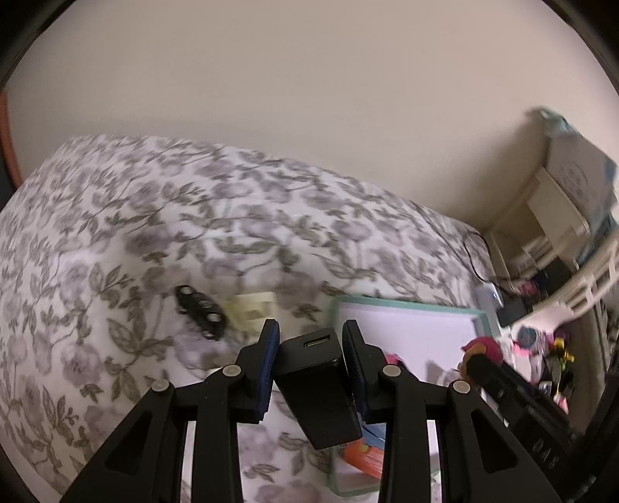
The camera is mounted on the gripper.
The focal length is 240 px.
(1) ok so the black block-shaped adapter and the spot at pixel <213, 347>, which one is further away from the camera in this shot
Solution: the spot at pixel <213, 347>
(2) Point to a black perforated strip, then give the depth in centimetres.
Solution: <199, 312>, 22.2 centimeters
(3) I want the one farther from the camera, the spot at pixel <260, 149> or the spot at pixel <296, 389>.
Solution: the spot at pixel <260, 149>
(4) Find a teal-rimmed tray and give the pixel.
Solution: <410, 306>
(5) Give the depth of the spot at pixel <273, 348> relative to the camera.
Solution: 10.0 centimeters
